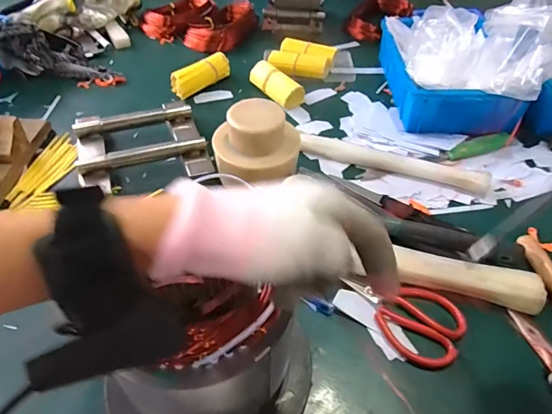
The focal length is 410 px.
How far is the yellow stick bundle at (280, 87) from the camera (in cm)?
74.9
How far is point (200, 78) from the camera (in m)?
0.75
